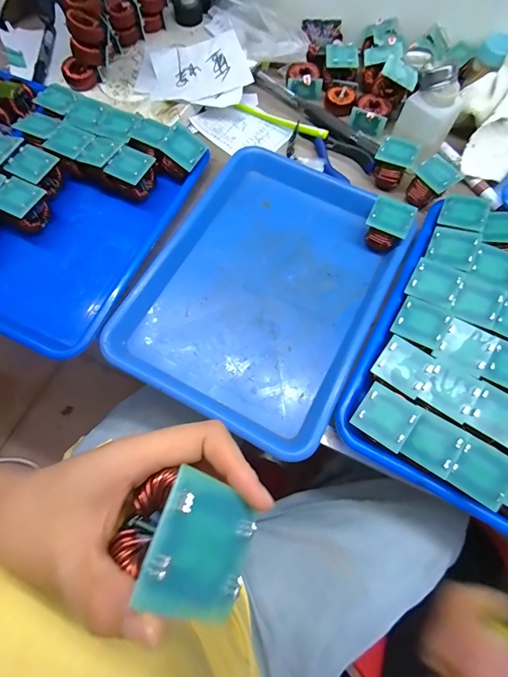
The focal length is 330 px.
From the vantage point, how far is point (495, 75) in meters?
0.429

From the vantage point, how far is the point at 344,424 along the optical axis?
313 mm

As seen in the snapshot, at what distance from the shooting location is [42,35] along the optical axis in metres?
0.529

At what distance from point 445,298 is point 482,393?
0.099m

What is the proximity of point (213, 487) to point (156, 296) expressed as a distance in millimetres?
290

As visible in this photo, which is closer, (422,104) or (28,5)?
(422,104)

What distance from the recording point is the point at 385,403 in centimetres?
29.3

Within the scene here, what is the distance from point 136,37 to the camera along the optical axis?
505mm

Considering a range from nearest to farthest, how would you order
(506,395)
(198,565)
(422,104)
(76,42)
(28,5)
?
(198,565) < (506,395) < (422,104) < (76,42) < (28,5)

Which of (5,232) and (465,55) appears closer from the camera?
(5,232)

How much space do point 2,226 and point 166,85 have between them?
30.1cm

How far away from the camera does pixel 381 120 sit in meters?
0.465

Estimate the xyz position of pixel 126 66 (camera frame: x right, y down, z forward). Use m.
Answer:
(-0.191, -0.406, 0.491)

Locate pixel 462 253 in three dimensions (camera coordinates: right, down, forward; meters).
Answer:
(0.226, -0.093, 0.356)

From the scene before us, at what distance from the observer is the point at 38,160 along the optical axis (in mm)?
398

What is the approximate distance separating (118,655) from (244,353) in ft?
0.831

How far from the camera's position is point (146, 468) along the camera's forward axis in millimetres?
140

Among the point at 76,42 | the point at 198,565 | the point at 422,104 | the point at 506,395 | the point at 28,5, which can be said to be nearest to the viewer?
the point at 198,565

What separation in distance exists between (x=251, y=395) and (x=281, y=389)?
33 millimetres

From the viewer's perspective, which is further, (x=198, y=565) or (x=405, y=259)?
(x=405, y=259)

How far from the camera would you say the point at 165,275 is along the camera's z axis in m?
0.384

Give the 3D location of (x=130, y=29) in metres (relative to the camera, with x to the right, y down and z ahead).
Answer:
(-0.185, -0.462, 0.491)

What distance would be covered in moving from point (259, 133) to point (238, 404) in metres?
0.398
